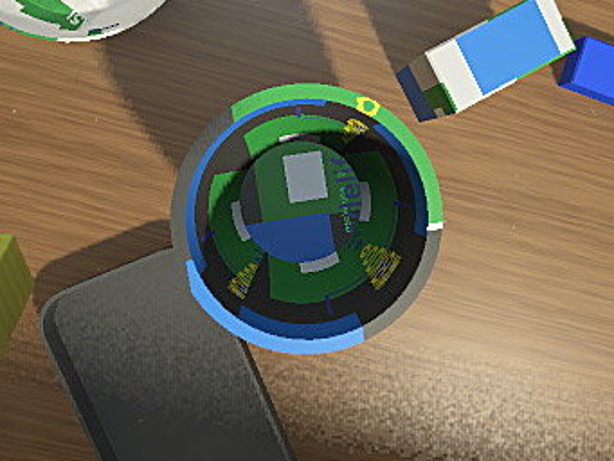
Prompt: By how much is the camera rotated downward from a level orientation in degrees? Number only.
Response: 84

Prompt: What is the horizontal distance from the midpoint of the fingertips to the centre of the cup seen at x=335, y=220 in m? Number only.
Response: 0.012

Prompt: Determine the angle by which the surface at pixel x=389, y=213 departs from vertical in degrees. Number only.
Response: 8

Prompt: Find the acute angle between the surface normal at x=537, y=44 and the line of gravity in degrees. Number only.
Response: 0

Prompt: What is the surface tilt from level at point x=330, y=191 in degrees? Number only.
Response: 0

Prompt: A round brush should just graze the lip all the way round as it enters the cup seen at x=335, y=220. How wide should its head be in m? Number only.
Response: 0.064

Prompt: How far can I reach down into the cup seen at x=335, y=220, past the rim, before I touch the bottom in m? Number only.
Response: 0.078

